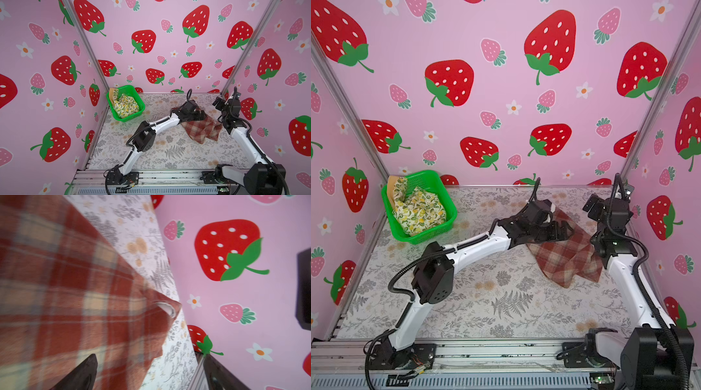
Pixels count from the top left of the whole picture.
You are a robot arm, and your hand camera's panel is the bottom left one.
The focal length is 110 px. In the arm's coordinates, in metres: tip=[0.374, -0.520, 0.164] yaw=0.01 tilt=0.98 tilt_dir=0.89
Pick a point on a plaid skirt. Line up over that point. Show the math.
Plaid skirt: pixel (67, 296)
Where the gripper would land: (94, 342)
Error right in the picture ≈ -0.049 m
Error up in the picture ≈ 0.070 m
Picture right, in the arm's axes = (cos(yaw), sin(yaw)) = (cos(0.01), sin(0.01)) = (1.000, 0.010)
Picture up, in the arm's axes = (-sin(yaw), cos(yaw)) = (-0.010, 1.000)
Move = error right * picture right + error up * picture up = -0.049 * (1.000, 0.010) + 0.070 * (-0.010, 1.000) = (-0.050, 0.070) m
Goal = tip + move = (0.374, -0.520) + (-0.050, 0.070) = (0.324, -0.450) m
Distance to move = sqrt((-0.050)^2 + 0.070^2) = 0.086 m
Lined up already (within 0.02 m)? 0.086 >= 0.02, so no
